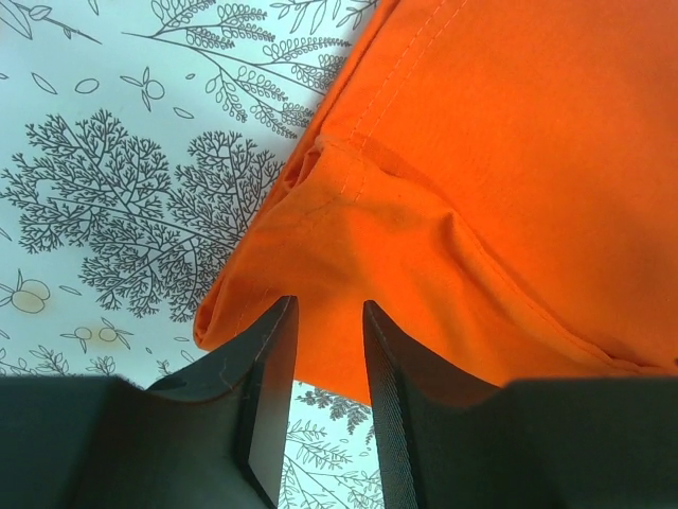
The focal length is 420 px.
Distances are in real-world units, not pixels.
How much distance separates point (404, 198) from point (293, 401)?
0.113m

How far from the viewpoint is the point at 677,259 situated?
20.0 centimetres

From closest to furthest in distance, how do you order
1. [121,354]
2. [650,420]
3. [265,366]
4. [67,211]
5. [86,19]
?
[650,420] → [265,366] → [86,19] → [67,211] → [121,354]

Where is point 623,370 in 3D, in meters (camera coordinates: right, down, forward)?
(0.150, 0.057, 0.210)

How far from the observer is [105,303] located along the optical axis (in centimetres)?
16.0

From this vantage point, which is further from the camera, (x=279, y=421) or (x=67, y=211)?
(x=67, y=211)

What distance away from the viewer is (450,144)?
155 mm

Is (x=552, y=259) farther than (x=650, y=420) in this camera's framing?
Yes

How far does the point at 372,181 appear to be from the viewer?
0.459ft

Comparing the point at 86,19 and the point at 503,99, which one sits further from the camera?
the point at 503,99

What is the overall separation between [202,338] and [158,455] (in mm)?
126

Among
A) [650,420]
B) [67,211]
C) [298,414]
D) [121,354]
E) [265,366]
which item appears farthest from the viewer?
[298,414]

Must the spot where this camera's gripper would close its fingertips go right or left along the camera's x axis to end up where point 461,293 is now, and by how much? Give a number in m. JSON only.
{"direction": "right", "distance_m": 0.056}

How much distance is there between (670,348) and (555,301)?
0.278 feet

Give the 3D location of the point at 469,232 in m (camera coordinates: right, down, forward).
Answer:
(0.053, -0.010, 0.159)

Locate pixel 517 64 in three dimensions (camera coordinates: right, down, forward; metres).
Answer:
(0.067, -0.069, 0.147)

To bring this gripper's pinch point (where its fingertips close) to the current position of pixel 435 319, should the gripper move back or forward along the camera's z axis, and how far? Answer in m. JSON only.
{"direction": "forward", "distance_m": 0.030}

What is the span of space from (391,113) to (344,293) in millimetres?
70

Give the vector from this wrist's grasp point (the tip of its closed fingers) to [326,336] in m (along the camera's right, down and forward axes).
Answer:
(0.000, 0.015, 0.027)

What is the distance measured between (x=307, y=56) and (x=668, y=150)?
0.157 meters

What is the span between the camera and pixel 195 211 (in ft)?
0.498

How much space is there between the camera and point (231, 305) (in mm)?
158

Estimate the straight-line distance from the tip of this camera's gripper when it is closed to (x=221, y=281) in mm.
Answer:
43

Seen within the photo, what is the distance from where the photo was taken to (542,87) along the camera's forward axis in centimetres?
15.3

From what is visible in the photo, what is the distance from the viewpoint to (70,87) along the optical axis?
0.128 m

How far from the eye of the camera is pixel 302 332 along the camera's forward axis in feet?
0.568
